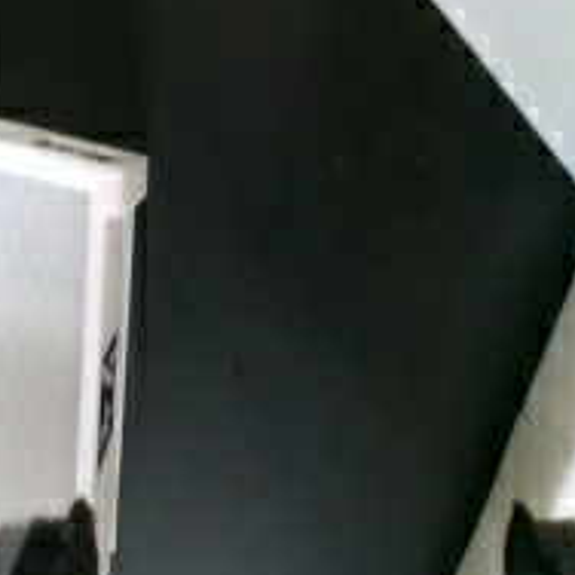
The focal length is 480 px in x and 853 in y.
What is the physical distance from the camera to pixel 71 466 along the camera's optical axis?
17.3 centimetres

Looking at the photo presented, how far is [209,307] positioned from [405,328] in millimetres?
75

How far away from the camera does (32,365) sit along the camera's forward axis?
16.8 cm

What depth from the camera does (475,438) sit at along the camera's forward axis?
19.6 centimetres

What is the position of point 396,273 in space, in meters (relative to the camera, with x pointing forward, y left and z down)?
(0.184, -0.041, -0.003)

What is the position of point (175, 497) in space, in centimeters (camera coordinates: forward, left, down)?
(18.2, 4.2, 4.5)

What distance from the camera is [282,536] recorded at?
0.190 m

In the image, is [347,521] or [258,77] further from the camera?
[347,521]

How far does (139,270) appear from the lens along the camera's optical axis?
0.171 meters

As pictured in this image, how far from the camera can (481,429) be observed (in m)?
0.196

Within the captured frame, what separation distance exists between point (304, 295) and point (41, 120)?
97 millimetres

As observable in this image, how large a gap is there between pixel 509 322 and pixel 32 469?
0.182 meters

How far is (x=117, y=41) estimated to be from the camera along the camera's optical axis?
162 millimetres

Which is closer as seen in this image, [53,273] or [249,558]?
[53,273]

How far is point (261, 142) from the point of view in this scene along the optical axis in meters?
0.172

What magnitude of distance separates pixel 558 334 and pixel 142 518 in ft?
0.542

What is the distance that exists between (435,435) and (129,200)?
12.7 centimetres

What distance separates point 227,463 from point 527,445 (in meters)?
0.115

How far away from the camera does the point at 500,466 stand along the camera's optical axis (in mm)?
198

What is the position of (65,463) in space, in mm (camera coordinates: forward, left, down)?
(173, 80, 36)
